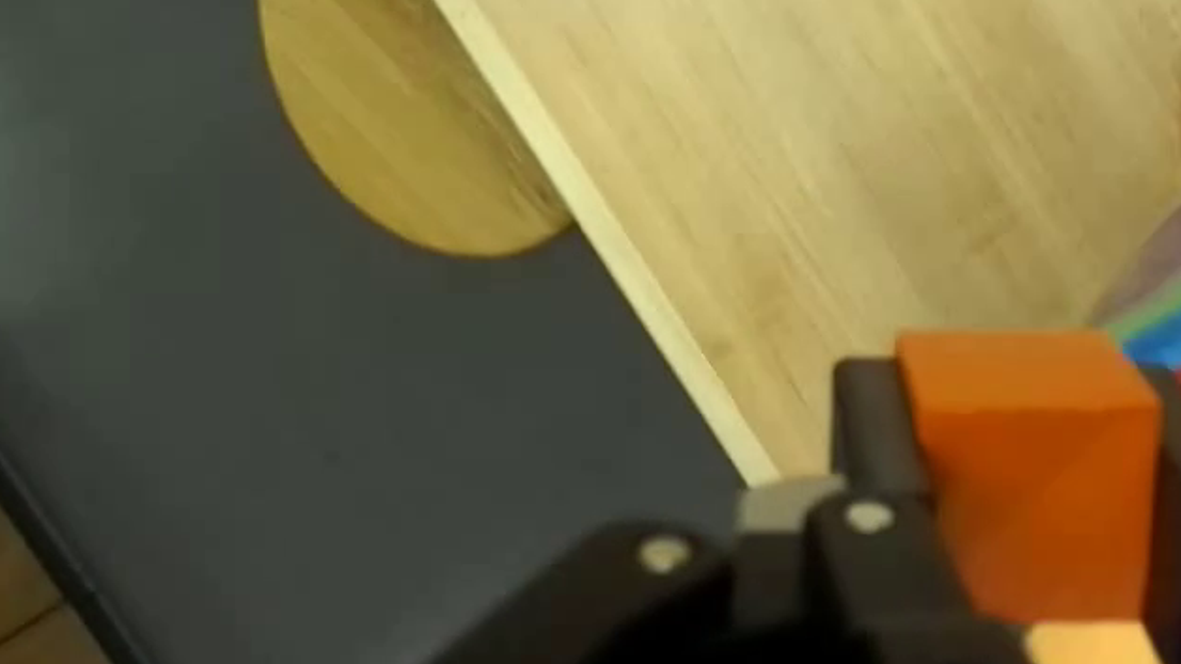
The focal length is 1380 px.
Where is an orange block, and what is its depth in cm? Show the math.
Position in the image: (1033, 399)
Endpoints: (1028, 334), (1031, 622)
Span in the image = √((1031 - 1028)² + (622 - 334)²) = 288 px
Actual span ≈ 3.4 cm
Distance from the camera = focal length × actual span / span in the image = 1380 × 3.4 / 288 = 16.3 cm
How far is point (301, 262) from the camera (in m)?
2.113
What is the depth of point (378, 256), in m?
2.047
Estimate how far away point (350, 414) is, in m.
2.176
